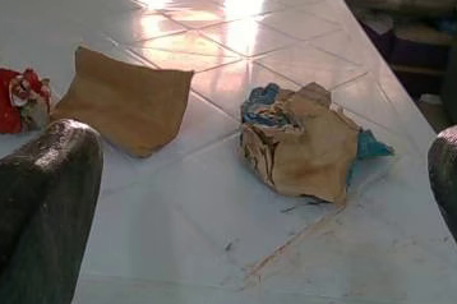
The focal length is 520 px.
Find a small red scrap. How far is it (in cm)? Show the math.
Location: (12, 100)
Edges: (12, 70), (12, 133)
Size in pixels = 133 - 70 = 63 px
Physical size ~ 4.3 cm
Distance from the camera = focal length * physical size / size in pixels = 520 * 4.3 / 63 = 35.5 cm
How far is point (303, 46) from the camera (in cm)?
63.4
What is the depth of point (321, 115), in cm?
34.9
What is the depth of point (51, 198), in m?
0.074
